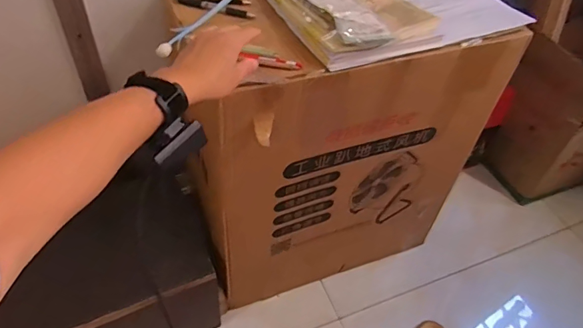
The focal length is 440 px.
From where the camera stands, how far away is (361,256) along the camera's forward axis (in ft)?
3.923

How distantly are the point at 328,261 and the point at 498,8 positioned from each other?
700 millimetres

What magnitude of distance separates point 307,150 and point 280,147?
61 mm

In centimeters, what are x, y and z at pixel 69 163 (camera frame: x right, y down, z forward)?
(-17.0, 0.0, 33.8)

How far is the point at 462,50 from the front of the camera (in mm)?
746

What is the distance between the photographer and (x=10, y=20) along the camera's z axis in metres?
0.718

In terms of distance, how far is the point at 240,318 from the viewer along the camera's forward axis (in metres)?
1.109

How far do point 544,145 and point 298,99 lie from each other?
36.56 inches

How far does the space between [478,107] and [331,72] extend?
408mm

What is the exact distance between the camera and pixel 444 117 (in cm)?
87.1

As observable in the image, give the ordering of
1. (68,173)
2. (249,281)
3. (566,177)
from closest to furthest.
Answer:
(68,173) → (249,281) → (566,177)

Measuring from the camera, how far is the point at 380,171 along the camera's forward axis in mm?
925

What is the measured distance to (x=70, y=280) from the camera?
3.051 ft

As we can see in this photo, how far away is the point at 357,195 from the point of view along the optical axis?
0.965 meters

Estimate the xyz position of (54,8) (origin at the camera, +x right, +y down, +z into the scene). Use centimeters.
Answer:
(-40.6, -26.7, 75.0)

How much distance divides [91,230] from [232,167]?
416 mm

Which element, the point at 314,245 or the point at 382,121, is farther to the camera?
the point at 314,245

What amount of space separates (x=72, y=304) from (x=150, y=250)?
0.188m

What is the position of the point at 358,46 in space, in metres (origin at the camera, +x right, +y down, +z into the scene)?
(0.098, -0.172, 0.639)

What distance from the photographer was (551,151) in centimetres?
126.1

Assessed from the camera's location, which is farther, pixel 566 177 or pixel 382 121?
pixel 566 177

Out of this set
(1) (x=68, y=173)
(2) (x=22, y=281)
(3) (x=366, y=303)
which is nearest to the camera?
(1) (x=68, y=173)

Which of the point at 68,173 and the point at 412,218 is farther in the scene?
the point at 412,218
